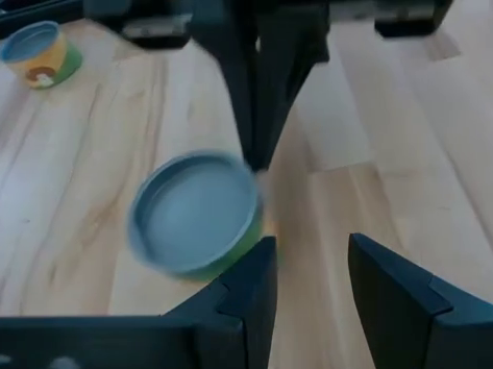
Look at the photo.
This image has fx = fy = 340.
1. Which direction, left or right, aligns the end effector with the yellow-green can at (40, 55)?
left
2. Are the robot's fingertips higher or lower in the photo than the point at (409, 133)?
lower
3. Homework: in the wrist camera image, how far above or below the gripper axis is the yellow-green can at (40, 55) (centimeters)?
up 6.8
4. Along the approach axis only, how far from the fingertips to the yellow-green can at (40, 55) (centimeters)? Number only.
24.7
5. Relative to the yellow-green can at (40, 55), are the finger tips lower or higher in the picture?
lower
